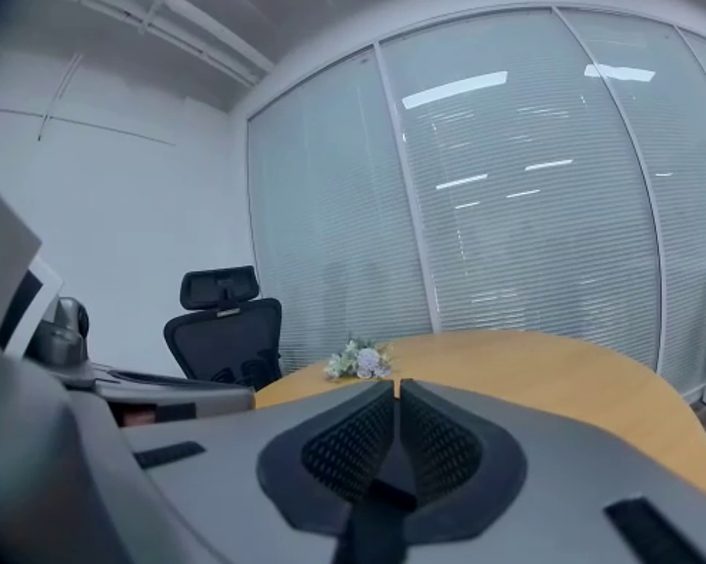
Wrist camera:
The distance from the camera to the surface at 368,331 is 101.5 cm.
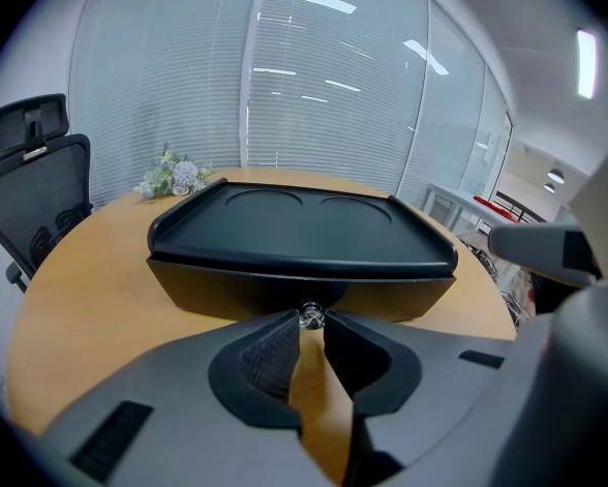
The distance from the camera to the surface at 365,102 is 61.1 cm.
